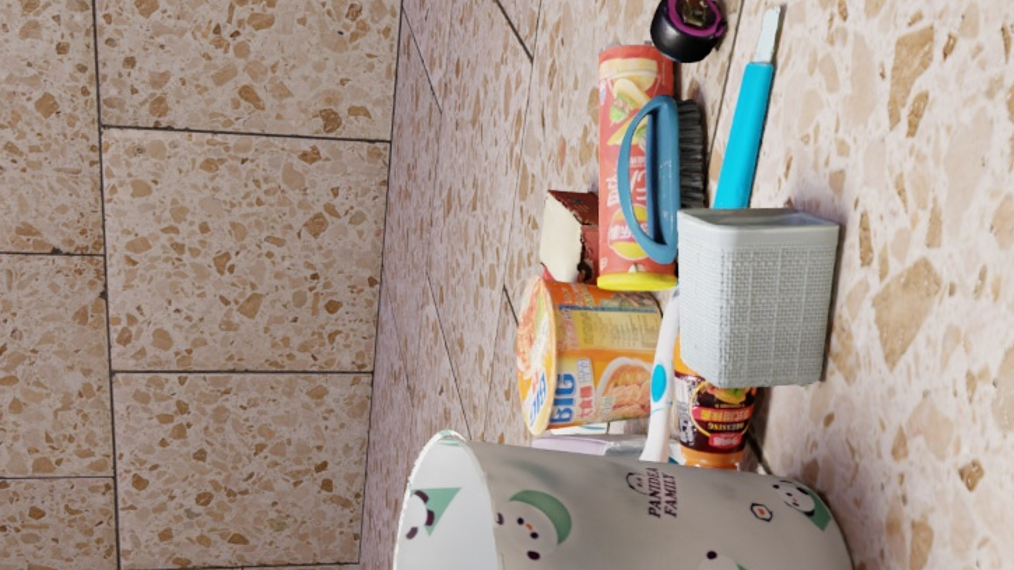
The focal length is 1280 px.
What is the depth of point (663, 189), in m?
1.051
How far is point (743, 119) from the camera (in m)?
0.959
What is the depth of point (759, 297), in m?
0.828
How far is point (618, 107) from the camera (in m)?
1.107
